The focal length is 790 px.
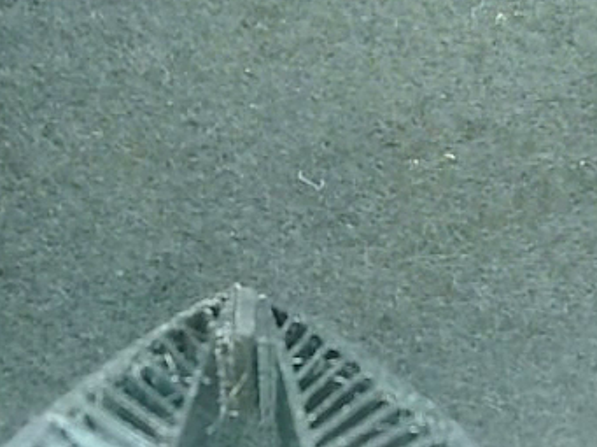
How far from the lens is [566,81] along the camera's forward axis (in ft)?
0.497

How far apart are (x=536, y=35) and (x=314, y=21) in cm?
4.2

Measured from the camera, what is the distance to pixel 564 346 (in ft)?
0.498

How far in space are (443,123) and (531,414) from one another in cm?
5.7

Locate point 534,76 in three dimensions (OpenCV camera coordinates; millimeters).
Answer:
(45, -28, 151)

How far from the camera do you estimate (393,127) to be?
152 millimetres

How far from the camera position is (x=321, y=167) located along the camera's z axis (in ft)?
0.500

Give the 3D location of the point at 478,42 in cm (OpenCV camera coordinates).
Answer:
(3.4, -3.4, 15.1)

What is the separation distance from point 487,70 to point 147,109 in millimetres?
66

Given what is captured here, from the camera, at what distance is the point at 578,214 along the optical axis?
152 millimetres

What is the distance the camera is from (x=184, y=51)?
153 millimetres

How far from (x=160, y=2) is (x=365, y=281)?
67 millimetres

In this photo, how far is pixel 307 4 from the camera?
151mm

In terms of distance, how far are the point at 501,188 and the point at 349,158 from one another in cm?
2.9

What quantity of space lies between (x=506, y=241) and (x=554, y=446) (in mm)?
39

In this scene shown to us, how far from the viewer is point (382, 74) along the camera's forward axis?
0.494 ft

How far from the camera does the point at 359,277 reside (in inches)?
5.99

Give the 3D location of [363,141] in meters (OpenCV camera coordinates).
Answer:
(0.012, -0.016, 0.152)
